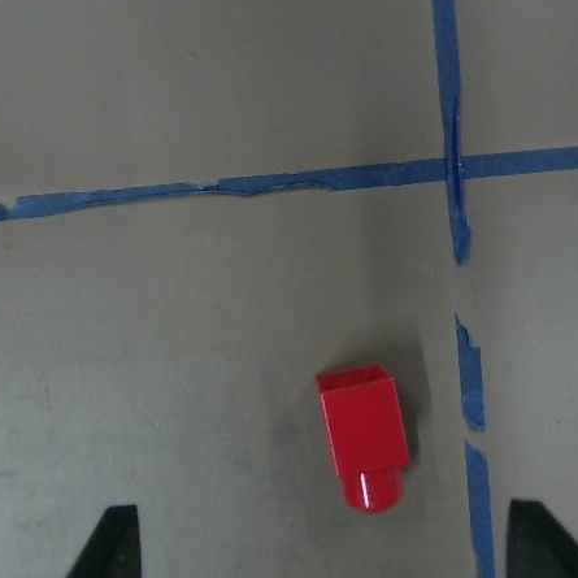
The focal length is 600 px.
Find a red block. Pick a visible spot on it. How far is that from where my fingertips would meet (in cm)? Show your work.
Where the fingertips would meet: at (321, 520), depth ≈ 16.0 cm
Red block: at (360, 405), depth ≈ 24.3 cm
Forward = object depth − fingertip depth = 24.3 − 16.0 = 8.3 cm
Right of the fingertips ≈ 2.2 cm
Down from the fingertips ≈ -1.5 cm
Straight-line distance = √(forward² + right² + down²) = √(8.3² + 2.2² + (-1.5)²) = 8.7 cm
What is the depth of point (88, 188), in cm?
26.6
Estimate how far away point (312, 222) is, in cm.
26.8
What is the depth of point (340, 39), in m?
0.26
